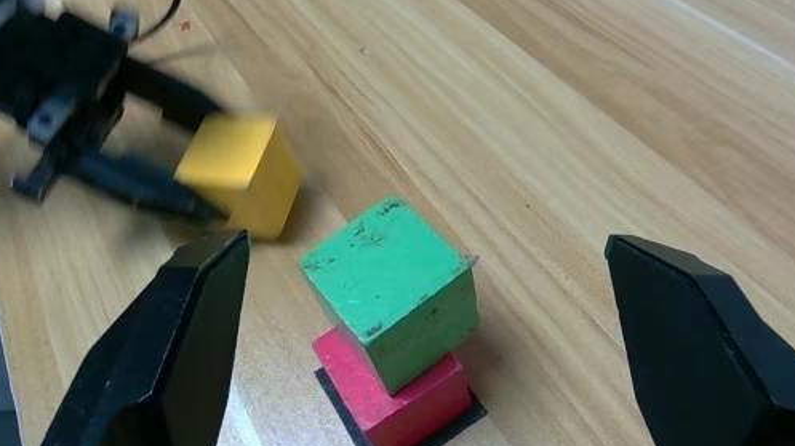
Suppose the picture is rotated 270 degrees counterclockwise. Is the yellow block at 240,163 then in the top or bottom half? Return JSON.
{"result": "top"}
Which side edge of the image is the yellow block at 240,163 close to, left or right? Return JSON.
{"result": "left"}
